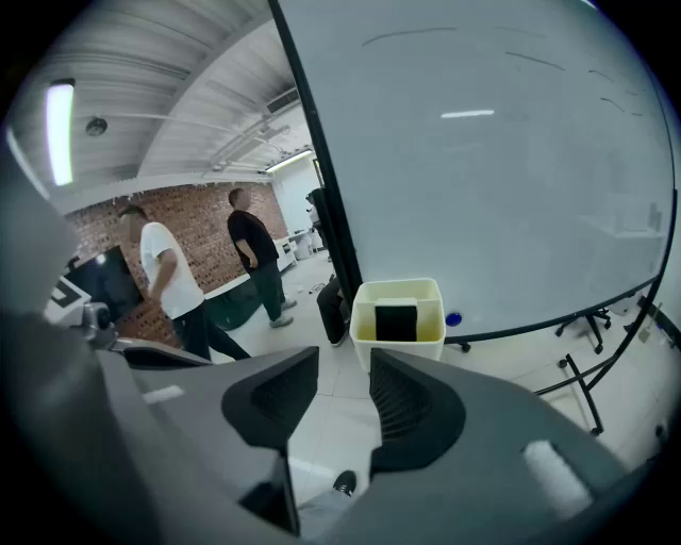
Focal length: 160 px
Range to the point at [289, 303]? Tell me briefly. From the lens, the point at [289, 303] is about 83.5 in away.
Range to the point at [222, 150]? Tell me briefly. From the lens, the point at [222, 150] is about 82.8 in away.
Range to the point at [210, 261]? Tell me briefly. From the lens, the point at [210, 261] is about 102.3 in away.
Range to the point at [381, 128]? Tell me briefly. From the lens, the point at [381, 128] is about 6.5 in away.
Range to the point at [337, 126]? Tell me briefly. From the lens, the point at [337, 126] is about 6.9 in away.
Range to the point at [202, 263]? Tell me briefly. From the lens, the point at [202, 263] is about 96.6 in away.
